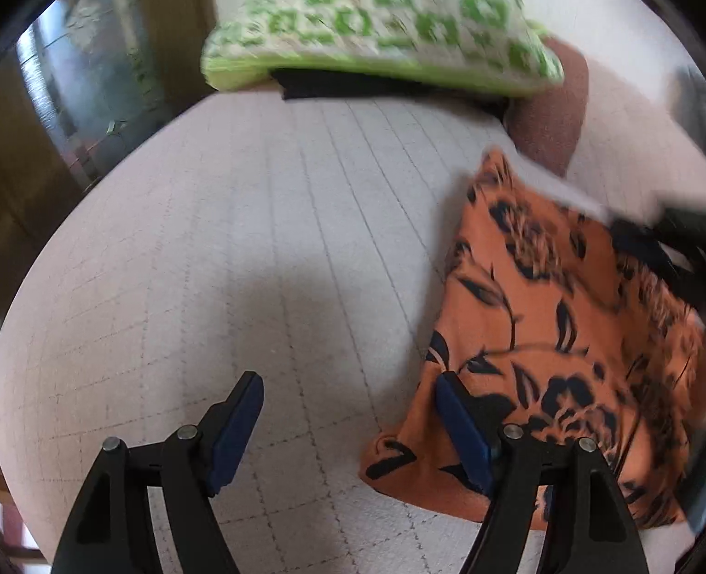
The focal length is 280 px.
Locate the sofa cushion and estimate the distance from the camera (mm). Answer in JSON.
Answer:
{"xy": [256, 261], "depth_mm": 180}

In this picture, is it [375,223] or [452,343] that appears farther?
[375,223]

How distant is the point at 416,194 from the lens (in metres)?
0.226

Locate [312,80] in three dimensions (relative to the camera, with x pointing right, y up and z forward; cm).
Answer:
(-5.5, 29.0, 31.8)

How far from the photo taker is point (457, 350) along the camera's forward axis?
128mm

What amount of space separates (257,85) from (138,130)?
49.4cm

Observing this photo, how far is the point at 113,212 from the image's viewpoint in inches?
8.64

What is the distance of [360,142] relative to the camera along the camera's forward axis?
26.8 cm

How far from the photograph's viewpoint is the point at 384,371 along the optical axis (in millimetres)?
142

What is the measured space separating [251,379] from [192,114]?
472 millimetres

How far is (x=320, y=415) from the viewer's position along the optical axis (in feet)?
0.419

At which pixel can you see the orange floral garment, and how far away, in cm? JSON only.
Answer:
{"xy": [546, 353], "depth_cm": 13.0}

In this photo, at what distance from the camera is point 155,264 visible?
17.8 cm

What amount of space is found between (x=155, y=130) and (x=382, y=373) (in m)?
0.910

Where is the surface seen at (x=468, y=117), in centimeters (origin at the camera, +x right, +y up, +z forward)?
(16.6, 24.6, 33.2)

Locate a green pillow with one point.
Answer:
(376, 36)

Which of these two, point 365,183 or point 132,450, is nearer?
point 132,450

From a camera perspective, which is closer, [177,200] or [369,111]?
[177,200]

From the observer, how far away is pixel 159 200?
0.223 metres

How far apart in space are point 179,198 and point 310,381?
213 mm
